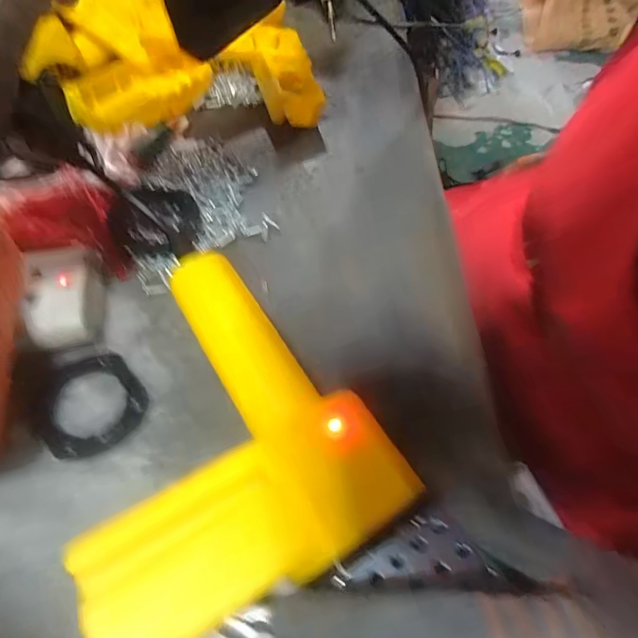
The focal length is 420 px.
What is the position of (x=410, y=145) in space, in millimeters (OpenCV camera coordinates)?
(77, -145, 353)

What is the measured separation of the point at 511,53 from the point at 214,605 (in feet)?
8.220

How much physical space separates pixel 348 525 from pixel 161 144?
306 millimetres

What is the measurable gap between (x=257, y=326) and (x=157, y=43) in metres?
0.309

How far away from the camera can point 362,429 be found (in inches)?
6.31

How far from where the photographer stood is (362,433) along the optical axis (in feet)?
0.523

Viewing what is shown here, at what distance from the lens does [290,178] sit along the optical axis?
1.089ft

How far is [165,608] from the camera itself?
0.402 ft

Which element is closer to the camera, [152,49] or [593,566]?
[593,566]

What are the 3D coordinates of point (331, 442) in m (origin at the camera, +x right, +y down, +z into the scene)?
(0.005, 0.046, 0.156)

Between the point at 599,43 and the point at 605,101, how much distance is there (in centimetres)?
254.7

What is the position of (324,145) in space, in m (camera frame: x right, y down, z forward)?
(0.005, -0.147, 0.356)

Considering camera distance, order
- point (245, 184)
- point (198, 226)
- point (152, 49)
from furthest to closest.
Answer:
point (152, 49) > point (245, 184) > point (198, 226)

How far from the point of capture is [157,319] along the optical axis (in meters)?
0.255

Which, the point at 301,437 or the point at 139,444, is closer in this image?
the point at 301,437

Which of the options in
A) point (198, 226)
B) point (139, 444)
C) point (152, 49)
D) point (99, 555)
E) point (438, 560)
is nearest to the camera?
point (99, 555)

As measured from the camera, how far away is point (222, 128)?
36.3 centimetres

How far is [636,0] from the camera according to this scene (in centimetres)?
202.6

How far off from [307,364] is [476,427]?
0.324ft

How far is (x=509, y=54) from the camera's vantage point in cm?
200.2

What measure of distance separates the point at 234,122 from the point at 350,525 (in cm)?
34.4

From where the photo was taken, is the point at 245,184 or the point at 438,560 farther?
the point at 245,184

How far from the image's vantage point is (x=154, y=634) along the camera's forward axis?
0.387ft
